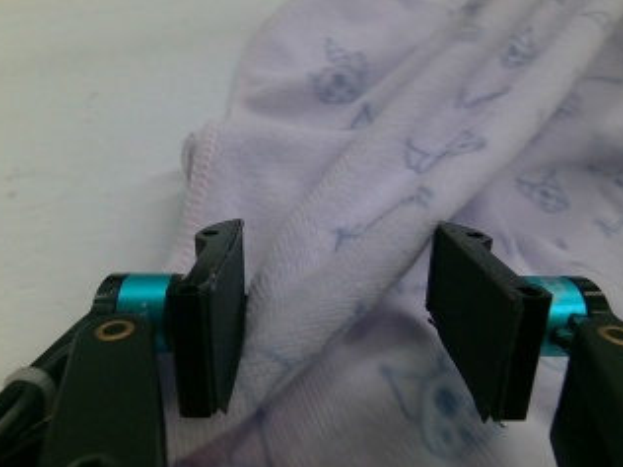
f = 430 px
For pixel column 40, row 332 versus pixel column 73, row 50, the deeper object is pixel column 73, row 50.
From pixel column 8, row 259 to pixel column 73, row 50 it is 12.1 cm.
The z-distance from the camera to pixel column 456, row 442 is 10.5 cm.
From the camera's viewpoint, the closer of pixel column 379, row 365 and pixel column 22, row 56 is pixel column 379, row 365.
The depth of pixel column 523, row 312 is 7.3 cm.
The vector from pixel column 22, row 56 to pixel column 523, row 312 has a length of 23.1 cm.
